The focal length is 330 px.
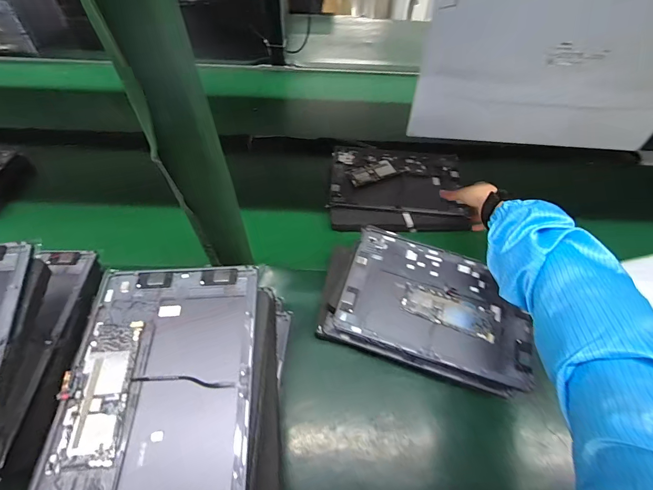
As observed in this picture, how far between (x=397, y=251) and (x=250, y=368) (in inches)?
10.89

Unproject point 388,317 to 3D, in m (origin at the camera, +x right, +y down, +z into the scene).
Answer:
(0.082, 0.097, 0.438)

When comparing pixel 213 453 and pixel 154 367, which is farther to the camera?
pixel 154 367

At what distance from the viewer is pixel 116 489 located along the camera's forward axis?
26.1 centimetres

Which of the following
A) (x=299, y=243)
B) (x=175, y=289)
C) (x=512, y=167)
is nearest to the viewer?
(x=175, y=289)

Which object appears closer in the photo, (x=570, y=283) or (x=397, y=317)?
(x=570, y=283)

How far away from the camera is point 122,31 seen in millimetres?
211

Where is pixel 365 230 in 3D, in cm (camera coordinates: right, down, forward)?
(6.1, -2.3, 51.1)

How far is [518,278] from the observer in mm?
368

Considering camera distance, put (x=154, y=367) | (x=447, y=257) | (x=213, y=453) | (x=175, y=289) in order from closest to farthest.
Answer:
(x=213, y=453), (x=154, y=367), (x=175, y=289), (x=447, y=257)

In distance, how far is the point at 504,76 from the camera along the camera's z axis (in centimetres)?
53.3

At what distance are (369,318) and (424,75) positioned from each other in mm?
427

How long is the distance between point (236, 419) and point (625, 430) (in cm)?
28.7

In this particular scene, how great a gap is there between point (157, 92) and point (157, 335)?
0.229 m

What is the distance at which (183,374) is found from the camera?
1.027 feet

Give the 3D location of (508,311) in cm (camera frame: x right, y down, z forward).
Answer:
(24.4, 8.9, 44.1)

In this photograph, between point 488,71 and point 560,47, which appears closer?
point 560,47

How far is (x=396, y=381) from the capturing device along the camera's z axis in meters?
0.448

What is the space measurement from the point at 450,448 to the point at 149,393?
368 millimetres

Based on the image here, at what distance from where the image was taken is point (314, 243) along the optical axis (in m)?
0.606

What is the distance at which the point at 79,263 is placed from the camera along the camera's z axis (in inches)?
17.44

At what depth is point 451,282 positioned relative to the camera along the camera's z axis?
1.536ft

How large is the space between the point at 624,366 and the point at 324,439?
12.22 inches
